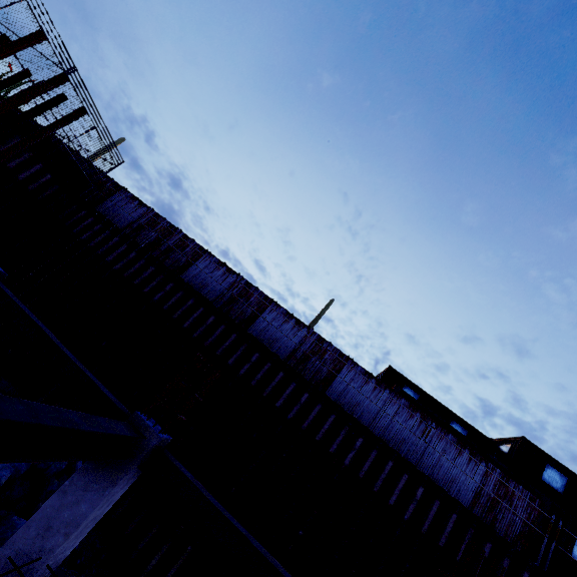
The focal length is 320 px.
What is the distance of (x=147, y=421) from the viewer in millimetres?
5091

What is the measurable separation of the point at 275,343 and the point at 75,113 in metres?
12.0

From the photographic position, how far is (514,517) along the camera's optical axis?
10.5 m

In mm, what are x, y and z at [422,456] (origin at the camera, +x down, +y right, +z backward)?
(6035, 4781, -11299)

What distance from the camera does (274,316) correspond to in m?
13.6

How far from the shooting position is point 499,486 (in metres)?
10.9

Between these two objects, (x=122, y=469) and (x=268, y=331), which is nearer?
(x=122, y=469)

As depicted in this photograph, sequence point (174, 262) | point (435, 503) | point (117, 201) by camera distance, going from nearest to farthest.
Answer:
point (435, 503) < point (174, 262) < point (117, 201)

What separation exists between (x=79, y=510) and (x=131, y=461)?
85 cm

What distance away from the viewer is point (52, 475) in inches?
316

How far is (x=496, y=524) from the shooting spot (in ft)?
34.2

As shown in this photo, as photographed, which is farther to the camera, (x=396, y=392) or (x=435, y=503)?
(x=396, y=392)

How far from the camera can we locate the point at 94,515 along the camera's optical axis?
4.55m

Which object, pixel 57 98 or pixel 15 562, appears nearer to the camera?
pixel 57 98

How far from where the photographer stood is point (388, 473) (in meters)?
8.86

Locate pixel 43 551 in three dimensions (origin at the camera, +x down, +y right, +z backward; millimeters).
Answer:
(3525, -3277, -4177)

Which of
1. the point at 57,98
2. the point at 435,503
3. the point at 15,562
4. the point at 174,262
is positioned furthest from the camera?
the point at 174,262

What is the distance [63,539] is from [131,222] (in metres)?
13.9

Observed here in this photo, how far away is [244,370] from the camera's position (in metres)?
10.0

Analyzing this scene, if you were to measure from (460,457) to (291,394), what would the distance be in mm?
6877

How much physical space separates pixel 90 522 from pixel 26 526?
772 mm

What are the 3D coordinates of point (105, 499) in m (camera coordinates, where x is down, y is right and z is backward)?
(3.05, -2.64, -4.53)

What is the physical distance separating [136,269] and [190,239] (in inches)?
161
